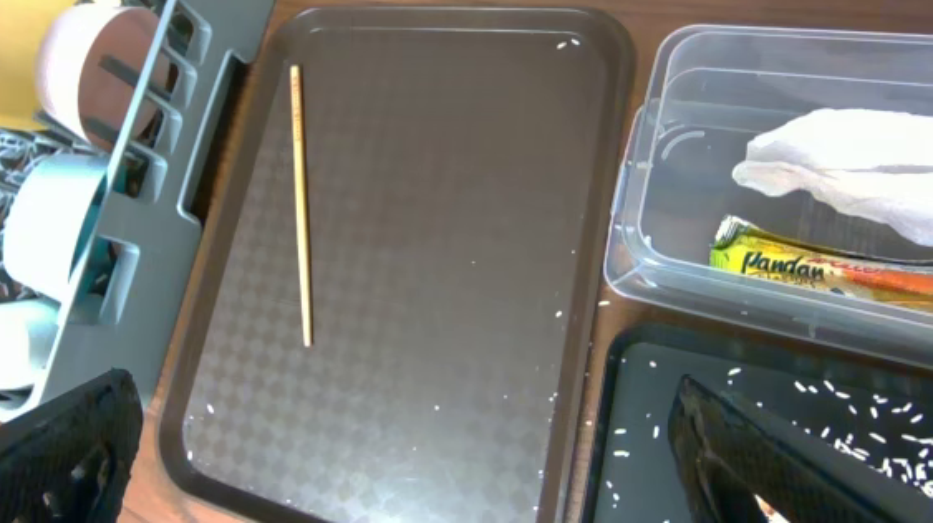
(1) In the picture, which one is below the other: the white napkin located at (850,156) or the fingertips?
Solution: The fingertips
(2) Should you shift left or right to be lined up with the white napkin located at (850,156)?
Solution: Right
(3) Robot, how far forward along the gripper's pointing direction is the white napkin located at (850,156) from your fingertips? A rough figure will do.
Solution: 8 inches
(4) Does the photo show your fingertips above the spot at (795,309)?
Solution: No
